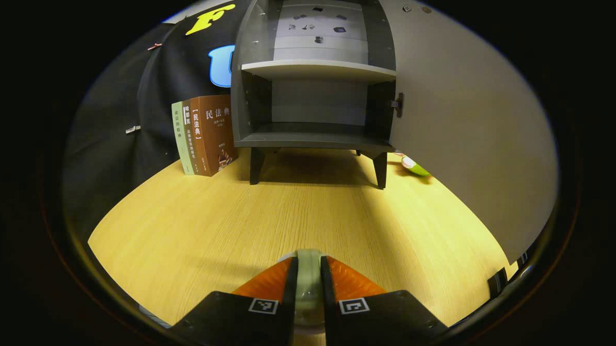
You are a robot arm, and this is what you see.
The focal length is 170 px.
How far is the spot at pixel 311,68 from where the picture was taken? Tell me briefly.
Close to 12 in.
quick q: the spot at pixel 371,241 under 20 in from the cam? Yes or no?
yes
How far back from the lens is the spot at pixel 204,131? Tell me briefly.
15 in from the camera.
